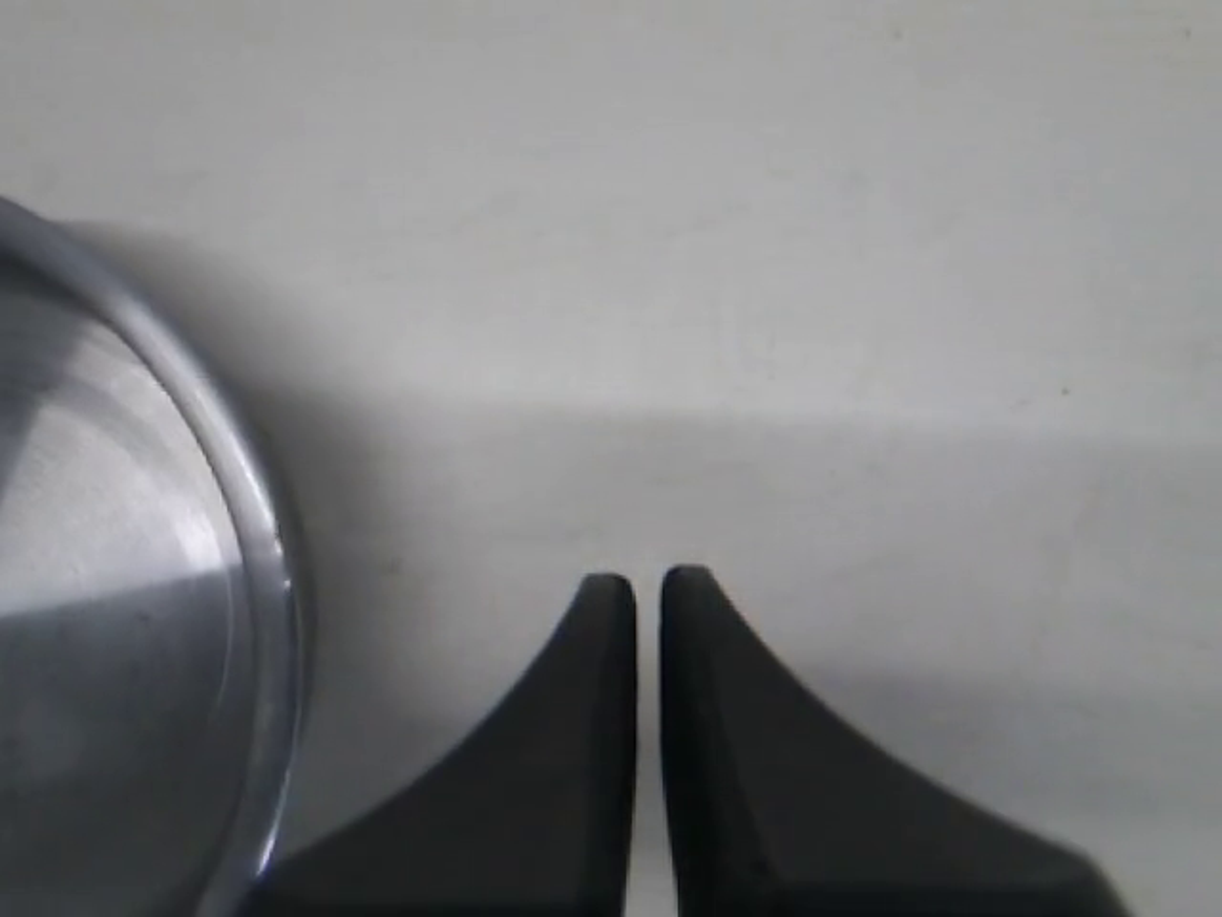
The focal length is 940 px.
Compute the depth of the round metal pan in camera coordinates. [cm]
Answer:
20.0
